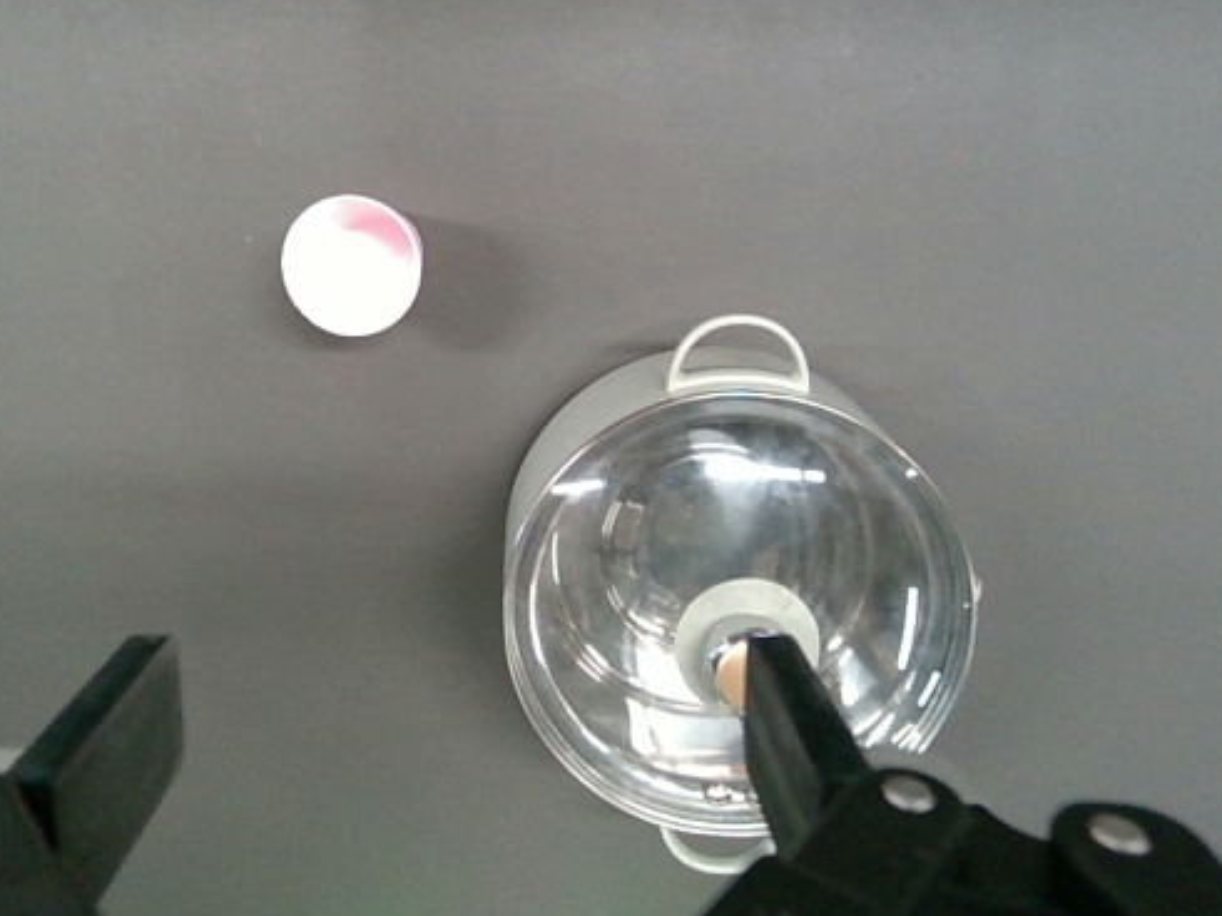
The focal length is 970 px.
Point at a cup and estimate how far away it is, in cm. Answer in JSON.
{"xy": [354, 262], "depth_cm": 54.5}
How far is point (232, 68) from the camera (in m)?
0.596
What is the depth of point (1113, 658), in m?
0.625
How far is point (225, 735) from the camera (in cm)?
66.0
